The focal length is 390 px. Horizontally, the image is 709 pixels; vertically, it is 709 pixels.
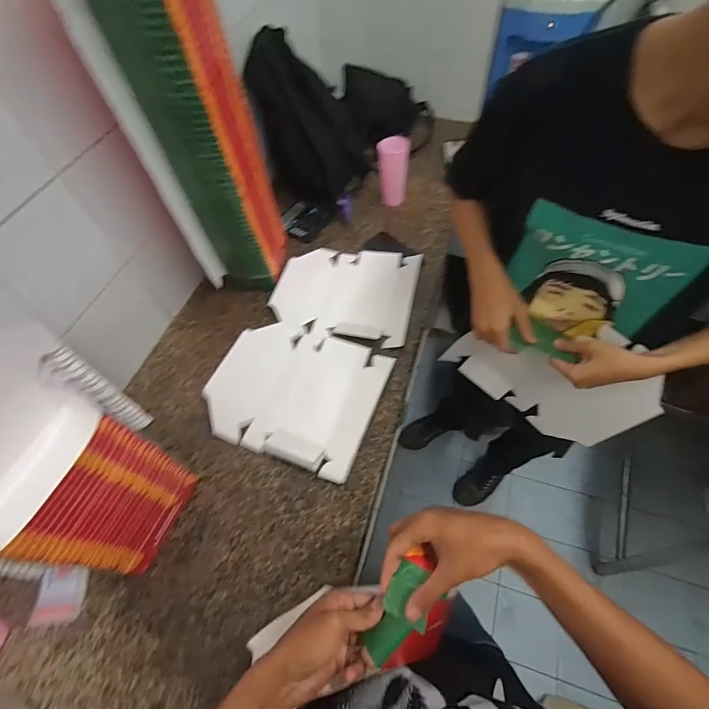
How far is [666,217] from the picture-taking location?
56.5 centimetres

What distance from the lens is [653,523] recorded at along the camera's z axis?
1.477 m

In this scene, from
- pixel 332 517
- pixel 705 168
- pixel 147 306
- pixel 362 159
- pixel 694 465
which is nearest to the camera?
pixel 705 168

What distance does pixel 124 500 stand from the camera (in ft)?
1.853

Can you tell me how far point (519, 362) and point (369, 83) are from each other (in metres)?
1.113

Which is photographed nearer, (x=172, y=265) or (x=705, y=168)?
(x=705, y=168)

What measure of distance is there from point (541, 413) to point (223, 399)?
658 millimetres

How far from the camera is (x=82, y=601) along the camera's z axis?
2.149ft

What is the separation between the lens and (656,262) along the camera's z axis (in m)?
0.517

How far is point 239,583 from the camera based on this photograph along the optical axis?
653 mm

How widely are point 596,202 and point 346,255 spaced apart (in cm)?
58.9

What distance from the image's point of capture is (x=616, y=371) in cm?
58.6

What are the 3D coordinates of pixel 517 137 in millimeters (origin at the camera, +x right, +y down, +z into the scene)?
(245, -327, 586)

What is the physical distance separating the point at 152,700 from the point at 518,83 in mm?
1033

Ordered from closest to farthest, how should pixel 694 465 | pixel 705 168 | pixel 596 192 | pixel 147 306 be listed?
pixel 705 168
pixel 596 192
pixel 147 306
pixel 694 465

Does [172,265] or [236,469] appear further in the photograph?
[172,265]

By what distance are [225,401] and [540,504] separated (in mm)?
1193

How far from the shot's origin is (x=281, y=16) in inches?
44.91

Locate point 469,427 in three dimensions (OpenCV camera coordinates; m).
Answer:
(0.446, 0.285, 1.516)

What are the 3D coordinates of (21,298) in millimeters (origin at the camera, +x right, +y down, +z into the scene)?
(-518, -87, 605)

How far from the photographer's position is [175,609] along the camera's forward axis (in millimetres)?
640

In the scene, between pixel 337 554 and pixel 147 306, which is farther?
pixel 147 306

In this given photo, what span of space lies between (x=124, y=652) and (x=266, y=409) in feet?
1.448
